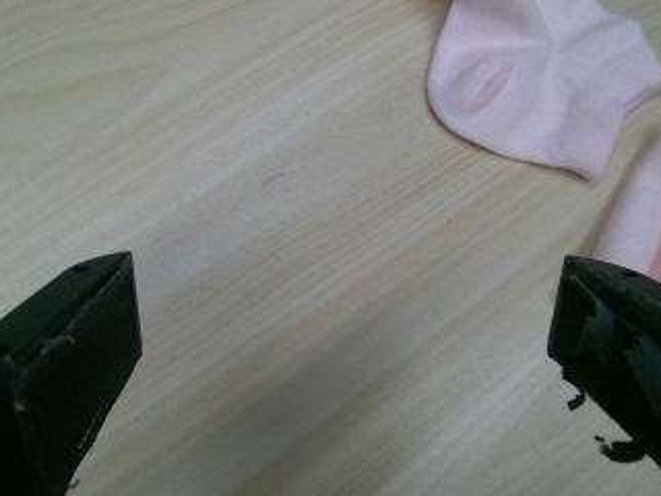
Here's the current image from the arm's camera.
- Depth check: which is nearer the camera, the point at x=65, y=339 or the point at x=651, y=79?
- the point at x=65, y=339
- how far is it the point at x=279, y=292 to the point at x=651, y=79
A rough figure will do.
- 7 inches
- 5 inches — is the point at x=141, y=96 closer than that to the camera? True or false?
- false
